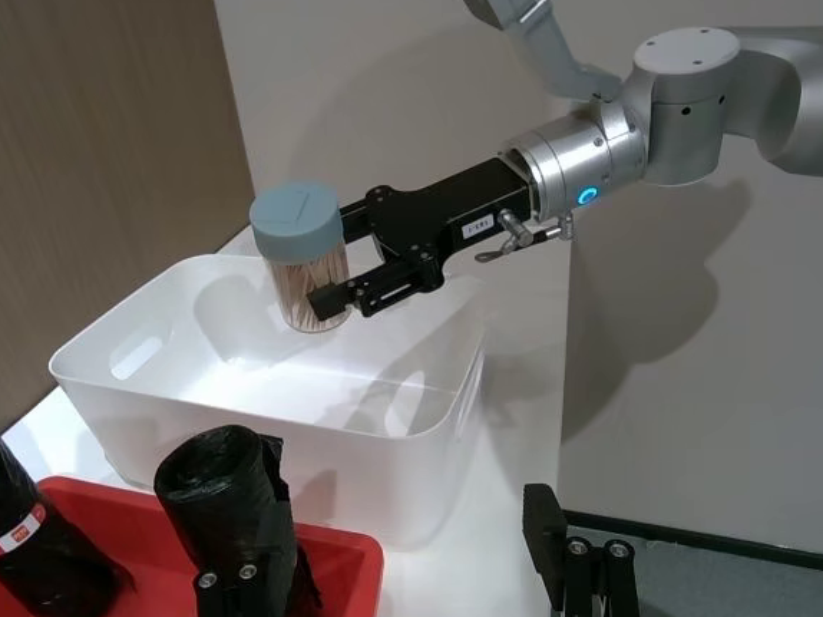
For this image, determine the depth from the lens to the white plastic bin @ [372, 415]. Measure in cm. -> 50.4 centimetres
